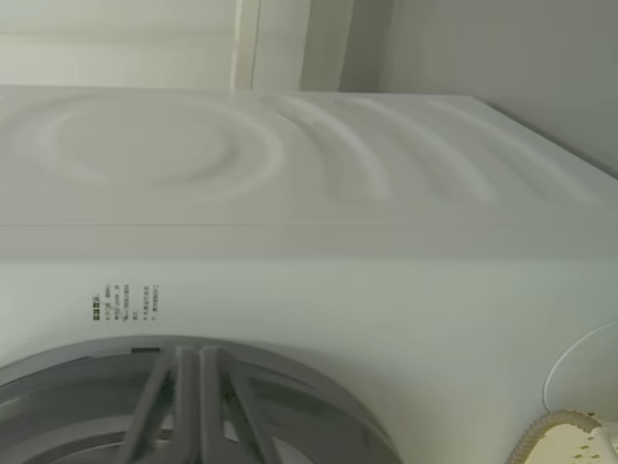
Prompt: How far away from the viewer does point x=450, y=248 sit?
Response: 0.499 meters

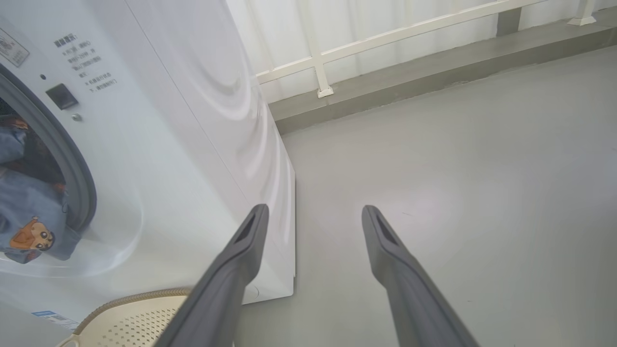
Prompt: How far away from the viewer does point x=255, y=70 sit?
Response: 1.095 meters

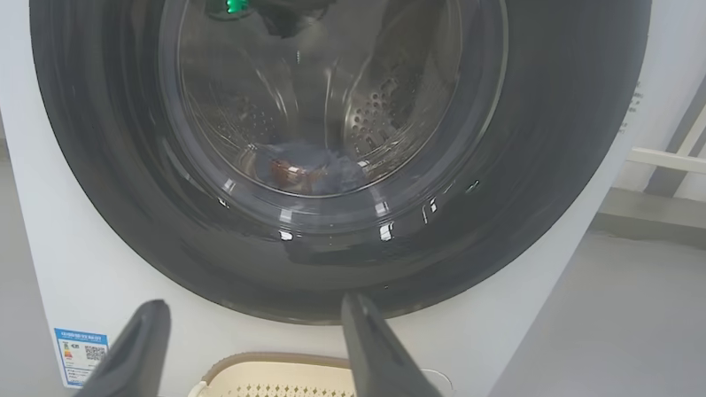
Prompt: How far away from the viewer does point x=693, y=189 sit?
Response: 1.790 meters

